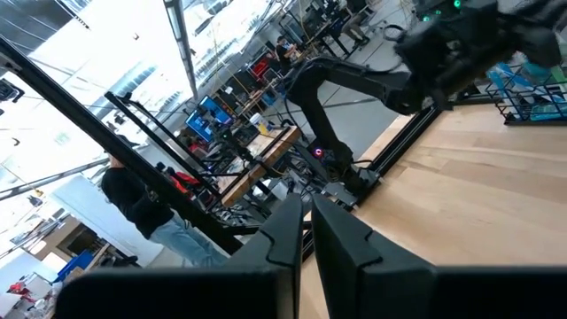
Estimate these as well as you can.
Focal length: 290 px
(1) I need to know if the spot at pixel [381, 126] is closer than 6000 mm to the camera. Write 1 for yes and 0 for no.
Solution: 1
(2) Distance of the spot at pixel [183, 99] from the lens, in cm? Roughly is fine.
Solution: roughly 506 cm
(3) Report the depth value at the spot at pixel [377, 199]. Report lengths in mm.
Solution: roughly 773 mm
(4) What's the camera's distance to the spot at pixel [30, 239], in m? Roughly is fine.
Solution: roughly 4.76 m
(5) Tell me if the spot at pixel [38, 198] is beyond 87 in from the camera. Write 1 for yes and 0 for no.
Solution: 1
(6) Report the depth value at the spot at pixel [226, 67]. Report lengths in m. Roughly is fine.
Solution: roughly 5.25 m
